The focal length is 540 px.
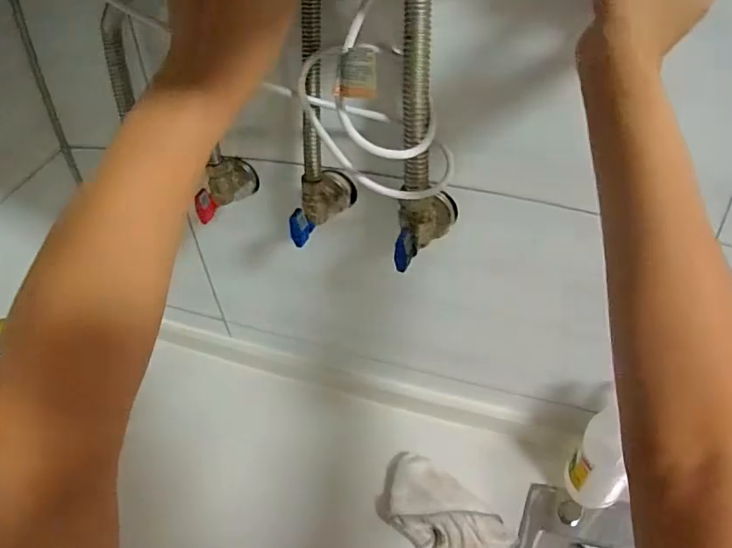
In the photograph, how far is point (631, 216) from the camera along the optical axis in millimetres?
248

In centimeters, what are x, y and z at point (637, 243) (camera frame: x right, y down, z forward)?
(13.7, -1.7, 24.6)

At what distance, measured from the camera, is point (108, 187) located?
0.729 feet

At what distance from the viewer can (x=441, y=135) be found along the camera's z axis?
455 mm

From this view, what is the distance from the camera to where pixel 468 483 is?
76.8 cm

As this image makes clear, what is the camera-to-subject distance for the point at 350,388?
752mm

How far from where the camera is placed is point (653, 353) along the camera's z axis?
0.785 feet

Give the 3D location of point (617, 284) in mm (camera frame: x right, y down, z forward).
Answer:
(135, 4, 267)

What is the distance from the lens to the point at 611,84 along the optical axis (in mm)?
244

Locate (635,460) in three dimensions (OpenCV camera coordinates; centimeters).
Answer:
(14.6, 9.9, 25.1)

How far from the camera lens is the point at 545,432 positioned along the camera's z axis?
0.678m

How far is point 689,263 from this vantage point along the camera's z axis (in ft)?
0.763
